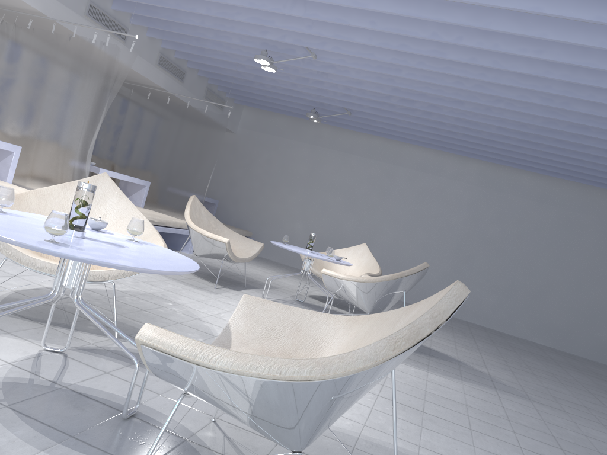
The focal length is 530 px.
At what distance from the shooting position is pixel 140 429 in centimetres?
171

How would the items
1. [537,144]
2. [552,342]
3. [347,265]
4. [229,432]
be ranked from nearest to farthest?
[229,432]
[347,265]
[537,144]
[552,342]

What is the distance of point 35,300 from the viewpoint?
1.78m

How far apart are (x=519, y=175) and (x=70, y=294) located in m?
7.74

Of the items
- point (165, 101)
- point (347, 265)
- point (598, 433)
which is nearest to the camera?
point (598, 433)

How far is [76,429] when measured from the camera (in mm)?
1600

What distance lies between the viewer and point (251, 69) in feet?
22.2

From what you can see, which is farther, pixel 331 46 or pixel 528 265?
pixel 528 265

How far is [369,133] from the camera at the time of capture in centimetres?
846

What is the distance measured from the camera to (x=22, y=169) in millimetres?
4894

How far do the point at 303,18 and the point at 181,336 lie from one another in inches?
164

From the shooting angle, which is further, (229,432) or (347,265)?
(347,265)

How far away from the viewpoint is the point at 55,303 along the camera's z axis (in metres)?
2.10

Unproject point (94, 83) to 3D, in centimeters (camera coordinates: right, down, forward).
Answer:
(-187, -129, 471)

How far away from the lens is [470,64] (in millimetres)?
4716

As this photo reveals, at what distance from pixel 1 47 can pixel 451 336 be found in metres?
5.60

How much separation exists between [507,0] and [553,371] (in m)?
4.01

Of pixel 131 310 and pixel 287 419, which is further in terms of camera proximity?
pixel 131 310

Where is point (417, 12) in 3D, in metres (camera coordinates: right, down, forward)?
(0.83, -1.56, 3.81)

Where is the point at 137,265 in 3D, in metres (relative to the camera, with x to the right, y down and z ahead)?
(-0.50, 0.11, 1.59)

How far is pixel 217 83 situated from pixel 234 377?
742 cm

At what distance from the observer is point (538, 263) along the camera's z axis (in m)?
8.11

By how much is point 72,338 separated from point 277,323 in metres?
1.06
